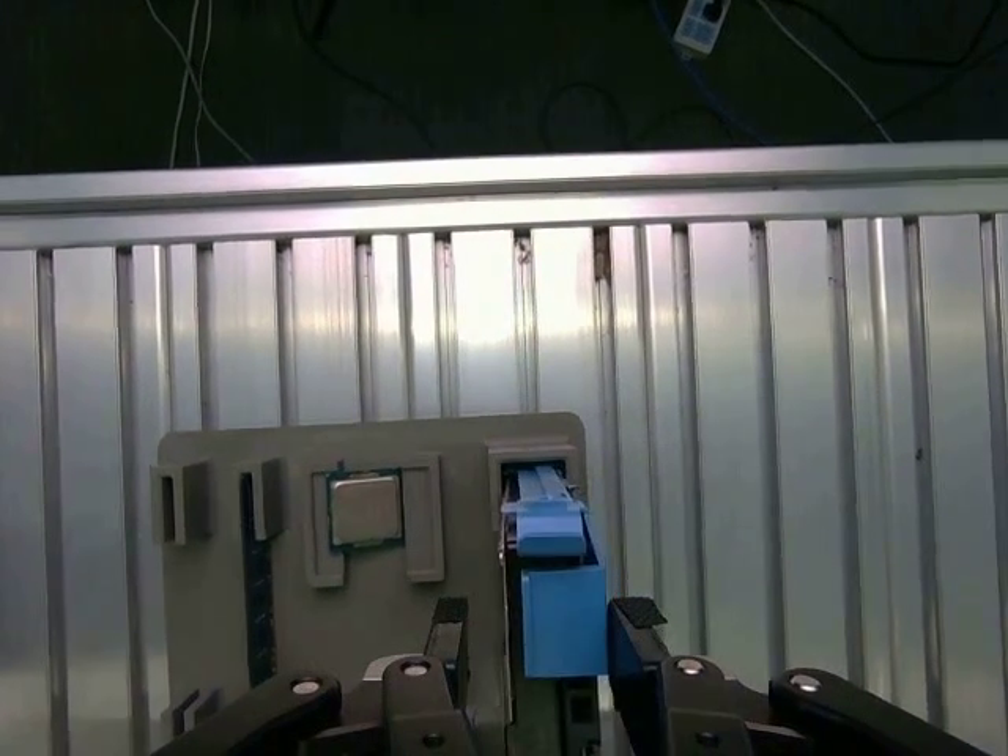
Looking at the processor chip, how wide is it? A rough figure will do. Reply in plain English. 3 cm wide.
